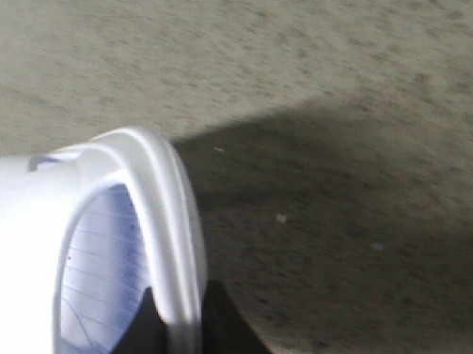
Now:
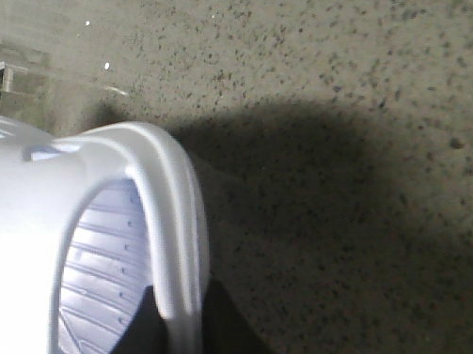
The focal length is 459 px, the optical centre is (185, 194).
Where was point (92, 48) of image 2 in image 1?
[2, 117]
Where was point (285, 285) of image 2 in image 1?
hidden
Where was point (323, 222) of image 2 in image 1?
hidden
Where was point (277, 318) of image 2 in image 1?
hidden
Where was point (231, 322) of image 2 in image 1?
on the gripper
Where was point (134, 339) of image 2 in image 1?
on the gripper
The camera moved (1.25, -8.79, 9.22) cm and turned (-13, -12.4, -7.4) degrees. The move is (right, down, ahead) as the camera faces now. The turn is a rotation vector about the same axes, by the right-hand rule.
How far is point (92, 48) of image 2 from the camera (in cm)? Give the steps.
Match in image 1: (2, 117)
Lens distortion: small
Without the rotation = (2, 117) rotated by (13, 12.4, 7.4) degrees = (119, -6)
Shift in y = -6 − 48 = -54 px
Pixels from centre = -6 − 194 = -200 px
Depth = (focal length × move down − pixels from centre × move ahead) / shift = (459 × (-8.79) − (-200) × 9.22) / (-54) = (-4034.61 − (-1844)) / (-54) = -2190.61 / (-54) = 40.6 cm
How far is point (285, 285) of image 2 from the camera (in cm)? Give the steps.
Match in image 1: hidden, so can't triangulate
Depth ≈ 17.7 cm
